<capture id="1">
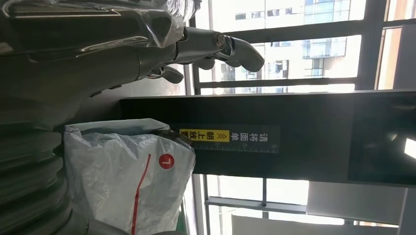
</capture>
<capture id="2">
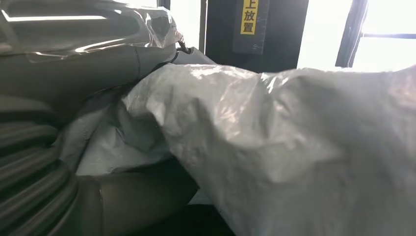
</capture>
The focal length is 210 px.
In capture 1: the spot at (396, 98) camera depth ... 26.9 centimeters
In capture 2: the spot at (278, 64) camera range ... 29.0 centimeters
